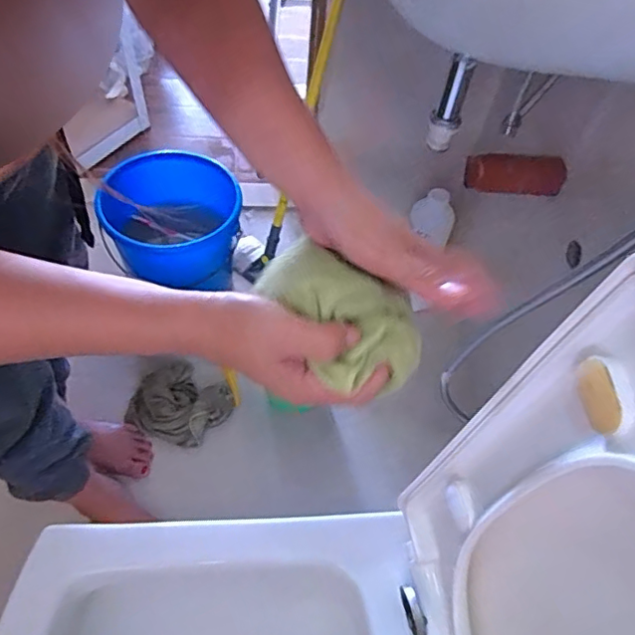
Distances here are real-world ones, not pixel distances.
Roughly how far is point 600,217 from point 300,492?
0.653 metres

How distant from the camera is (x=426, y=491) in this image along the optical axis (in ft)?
1.727

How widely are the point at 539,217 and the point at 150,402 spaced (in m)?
0.728

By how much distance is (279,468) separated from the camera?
3.356 ft

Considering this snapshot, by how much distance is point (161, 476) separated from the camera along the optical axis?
980mm

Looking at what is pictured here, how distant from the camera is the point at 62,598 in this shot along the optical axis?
0.533 m

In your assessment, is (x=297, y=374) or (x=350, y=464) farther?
(x=350, y=464)

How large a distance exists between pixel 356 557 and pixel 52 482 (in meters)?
0.436

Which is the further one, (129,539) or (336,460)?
(336,460)

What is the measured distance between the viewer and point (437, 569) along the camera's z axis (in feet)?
1.702

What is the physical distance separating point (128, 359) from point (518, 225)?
72.1cm

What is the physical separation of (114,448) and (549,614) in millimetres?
756

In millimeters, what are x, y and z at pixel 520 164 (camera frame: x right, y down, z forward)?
(289, -218, 803)

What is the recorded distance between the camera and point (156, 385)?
1.038 meters

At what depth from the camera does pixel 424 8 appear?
43.7cm

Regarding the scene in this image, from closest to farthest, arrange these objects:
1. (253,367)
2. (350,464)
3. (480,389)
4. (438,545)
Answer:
(253,367)
(438,545)
(480,389)
(350,464)

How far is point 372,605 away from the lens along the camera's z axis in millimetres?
549

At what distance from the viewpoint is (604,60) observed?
1.528ft

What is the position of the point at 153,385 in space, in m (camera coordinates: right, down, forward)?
(-0.302, 0.126, 1.038)

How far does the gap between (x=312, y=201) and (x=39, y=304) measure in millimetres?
176

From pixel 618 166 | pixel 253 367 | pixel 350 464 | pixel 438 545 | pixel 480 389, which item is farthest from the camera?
pixel 350 464

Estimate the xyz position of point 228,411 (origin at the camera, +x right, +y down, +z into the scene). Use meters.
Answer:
(-0.167, 0.176, 1.054)

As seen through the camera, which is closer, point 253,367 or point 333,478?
point 253,367
